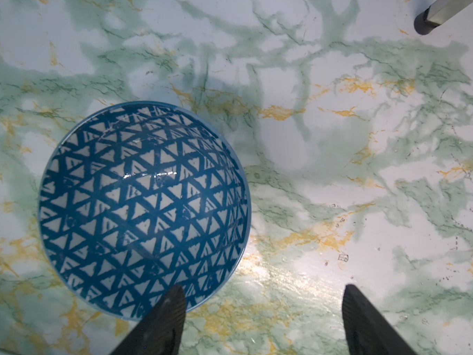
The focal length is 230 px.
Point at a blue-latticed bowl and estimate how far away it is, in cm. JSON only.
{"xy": [138, 204], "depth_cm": 17.5}
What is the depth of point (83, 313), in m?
0.191
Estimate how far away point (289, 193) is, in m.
0.194
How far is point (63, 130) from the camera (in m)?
0.182
